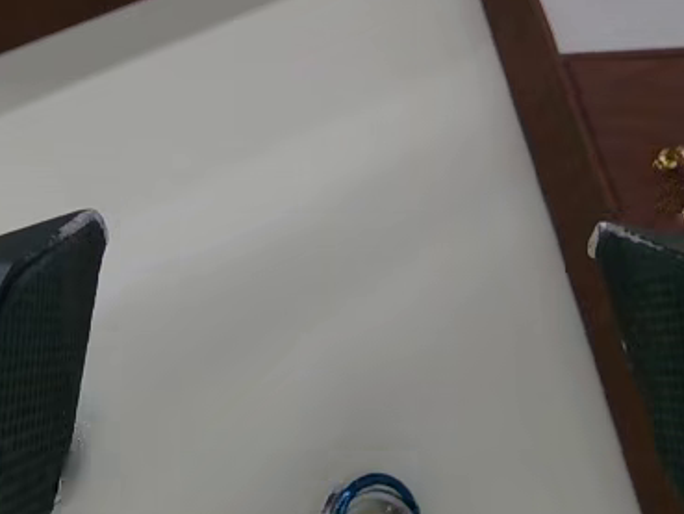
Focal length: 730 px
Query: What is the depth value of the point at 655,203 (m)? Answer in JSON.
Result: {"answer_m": 0.170}
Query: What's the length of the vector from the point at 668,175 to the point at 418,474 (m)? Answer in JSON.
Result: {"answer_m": 0.090}
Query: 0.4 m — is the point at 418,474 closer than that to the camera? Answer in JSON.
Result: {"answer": true}
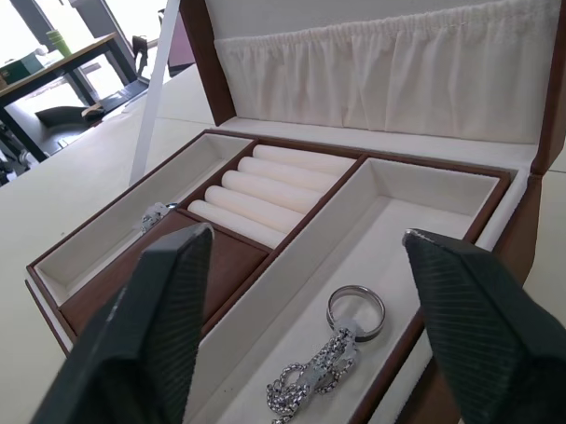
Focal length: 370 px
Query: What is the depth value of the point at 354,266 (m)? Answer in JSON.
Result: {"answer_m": 0.163}
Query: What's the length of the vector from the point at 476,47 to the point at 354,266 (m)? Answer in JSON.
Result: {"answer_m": 0.107}
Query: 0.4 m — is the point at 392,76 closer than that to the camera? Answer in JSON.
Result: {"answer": true}
